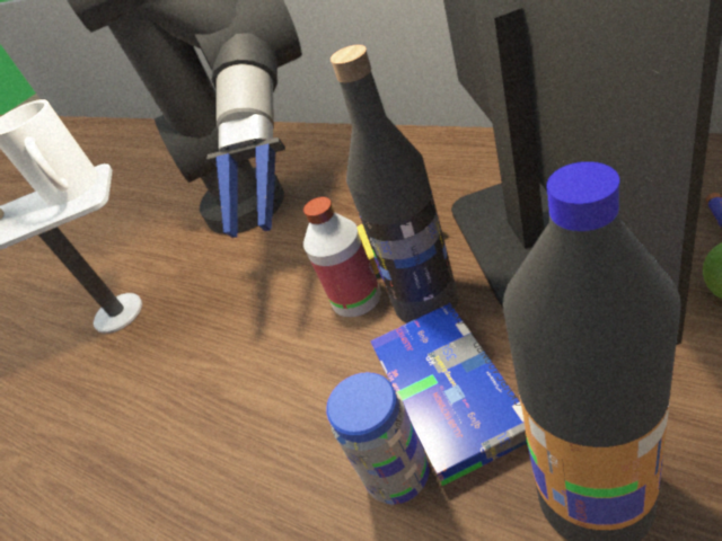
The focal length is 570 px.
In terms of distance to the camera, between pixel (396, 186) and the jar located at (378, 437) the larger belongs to pixel (396, 186).
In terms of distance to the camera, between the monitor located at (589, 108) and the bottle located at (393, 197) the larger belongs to the bottle.
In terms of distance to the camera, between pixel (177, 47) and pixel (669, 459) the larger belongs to pixel (177, 47).
